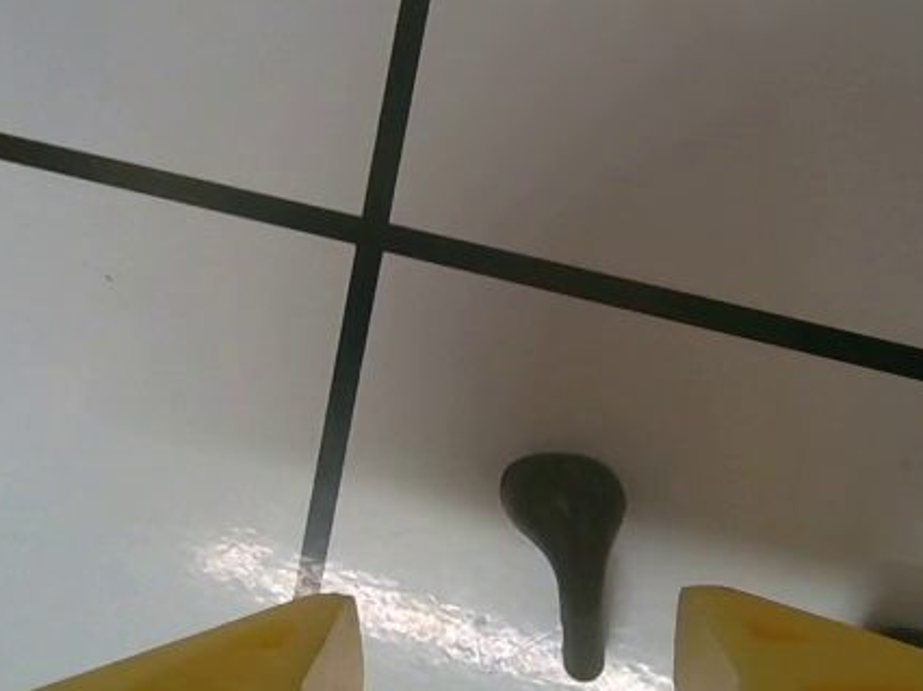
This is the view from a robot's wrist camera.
> How far forward along the approach axis does the black earbud at (564, 516) sit relative to the gripper's fingertips, in mm? Answer in JSON.
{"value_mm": 18}
> how far left-right is the black earbud at (564, 516) relative to the hand
In mm, please. Answer in JSON. Use signs: + is right.
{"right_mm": 6}
